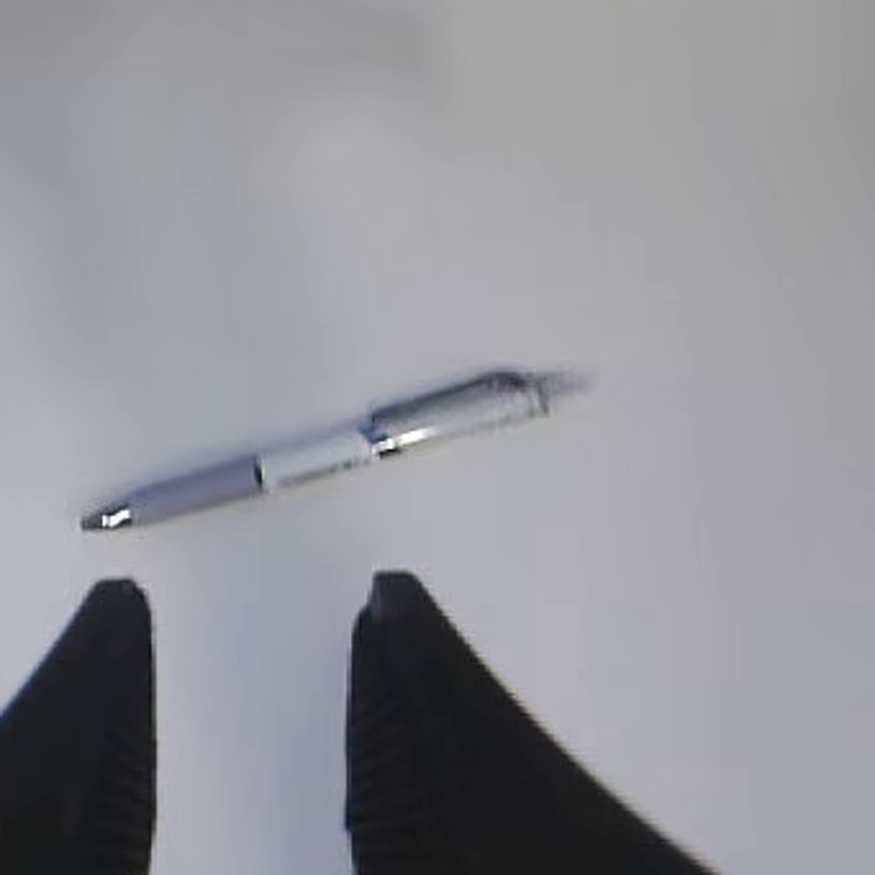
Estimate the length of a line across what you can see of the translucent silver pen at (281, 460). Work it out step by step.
Actual span ≈ 14.9 cm
Edge pixels: (85, 516), (576, 376)
Span in pixels = √((576 - 85)² + (516 - 376)²) = 511 px
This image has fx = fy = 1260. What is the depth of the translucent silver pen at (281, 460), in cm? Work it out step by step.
Depth = focal length × actual span / span in pixels = 1260 × 14.9 / 511 = 36.7 cm
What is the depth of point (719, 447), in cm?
35.7
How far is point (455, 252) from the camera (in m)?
0.366
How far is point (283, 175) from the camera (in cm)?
37.1
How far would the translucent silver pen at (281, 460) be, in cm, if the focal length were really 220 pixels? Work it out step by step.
Depth = focal length × actual span / span in pixels = 220 × 14.9 / 511 = 6.4 cm
